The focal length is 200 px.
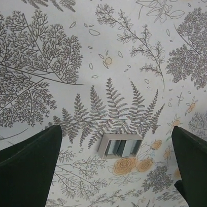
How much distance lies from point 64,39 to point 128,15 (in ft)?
0.22

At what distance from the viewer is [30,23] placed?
16.4 centimetres

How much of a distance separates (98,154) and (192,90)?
0.524 ft

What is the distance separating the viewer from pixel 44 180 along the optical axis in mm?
117

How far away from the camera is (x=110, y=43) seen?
0.20 meters

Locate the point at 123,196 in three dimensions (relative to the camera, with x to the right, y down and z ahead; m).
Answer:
(0.034, 0.154, 0.324)

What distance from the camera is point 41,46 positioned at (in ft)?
0.57

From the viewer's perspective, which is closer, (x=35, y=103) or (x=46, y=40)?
(x=46, y=40)

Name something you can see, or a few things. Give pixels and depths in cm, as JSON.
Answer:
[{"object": "small grey staple strip", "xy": [120, 146], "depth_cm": 25.5}]

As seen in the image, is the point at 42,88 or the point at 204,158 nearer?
the point at 204,158

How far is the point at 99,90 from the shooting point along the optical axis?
8.51 inches

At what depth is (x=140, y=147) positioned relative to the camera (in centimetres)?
28.6

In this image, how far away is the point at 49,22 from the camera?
169 millimetres

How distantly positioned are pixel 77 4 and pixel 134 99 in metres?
0.12

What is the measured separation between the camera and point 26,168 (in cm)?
9.4

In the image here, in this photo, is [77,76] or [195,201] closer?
[195,201]

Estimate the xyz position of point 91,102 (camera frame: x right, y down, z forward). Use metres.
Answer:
(-0.012, -0.001, 0.220)

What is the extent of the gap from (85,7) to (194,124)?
0.25 meters
